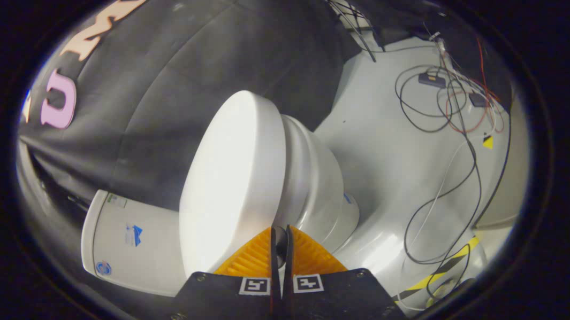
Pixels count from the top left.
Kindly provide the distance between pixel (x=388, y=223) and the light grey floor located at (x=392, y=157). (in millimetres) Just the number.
237
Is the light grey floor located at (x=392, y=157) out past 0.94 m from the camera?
Nope
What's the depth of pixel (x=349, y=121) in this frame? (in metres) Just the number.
0.685
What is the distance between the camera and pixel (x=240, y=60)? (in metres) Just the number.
0.500
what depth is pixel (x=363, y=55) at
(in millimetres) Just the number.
806
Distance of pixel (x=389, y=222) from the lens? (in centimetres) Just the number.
40.4
